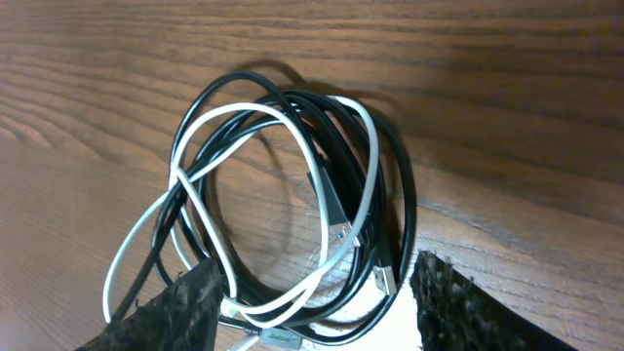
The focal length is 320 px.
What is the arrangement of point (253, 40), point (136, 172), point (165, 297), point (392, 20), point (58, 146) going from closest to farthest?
point (165, 297) → point (392, 20) → point (253, 40) → point (136, 172) → point (58, 146)

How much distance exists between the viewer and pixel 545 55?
0.116 meters

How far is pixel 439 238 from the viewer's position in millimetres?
136

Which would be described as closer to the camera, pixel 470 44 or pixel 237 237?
pixel 470 44

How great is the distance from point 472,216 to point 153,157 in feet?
0.636

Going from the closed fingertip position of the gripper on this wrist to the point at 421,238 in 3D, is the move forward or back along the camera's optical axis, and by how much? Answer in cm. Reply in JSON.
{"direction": "forward", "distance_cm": 4.5}

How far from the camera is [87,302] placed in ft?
0.850

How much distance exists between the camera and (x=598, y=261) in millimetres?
113

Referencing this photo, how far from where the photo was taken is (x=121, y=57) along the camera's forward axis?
223mm

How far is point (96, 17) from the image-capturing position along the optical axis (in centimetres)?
23.4

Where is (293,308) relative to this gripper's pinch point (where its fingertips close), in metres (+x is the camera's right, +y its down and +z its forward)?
(-0.007, 0.027, 0.051)

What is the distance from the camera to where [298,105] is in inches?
5.97

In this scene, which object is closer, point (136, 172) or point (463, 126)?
point (463, 126)

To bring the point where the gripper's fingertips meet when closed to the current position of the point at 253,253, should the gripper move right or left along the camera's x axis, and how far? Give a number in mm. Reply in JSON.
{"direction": "left", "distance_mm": 32}

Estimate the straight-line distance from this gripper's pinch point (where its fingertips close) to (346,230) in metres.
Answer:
0.053

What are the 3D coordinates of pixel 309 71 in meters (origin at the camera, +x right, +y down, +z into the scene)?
(0.000, -0.052, 0.159)

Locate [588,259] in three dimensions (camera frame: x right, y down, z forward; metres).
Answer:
(0.102, 0.031, 0.114)

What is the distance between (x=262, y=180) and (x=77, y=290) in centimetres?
21.4

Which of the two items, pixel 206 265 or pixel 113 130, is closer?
pixel 206 265

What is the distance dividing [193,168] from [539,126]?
170mm

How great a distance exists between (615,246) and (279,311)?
0.464ft

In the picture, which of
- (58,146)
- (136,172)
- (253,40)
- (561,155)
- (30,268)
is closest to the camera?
(561,155)

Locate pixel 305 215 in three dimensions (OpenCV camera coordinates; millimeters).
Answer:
(-2, 22, 164)

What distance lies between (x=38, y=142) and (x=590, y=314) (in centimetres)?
39.0

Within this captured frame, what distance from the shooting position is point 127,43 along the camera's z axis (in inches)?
8.66

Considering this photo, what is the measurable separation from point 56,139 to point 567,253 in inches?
13.80

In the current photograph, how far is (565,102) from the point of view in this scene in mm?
114
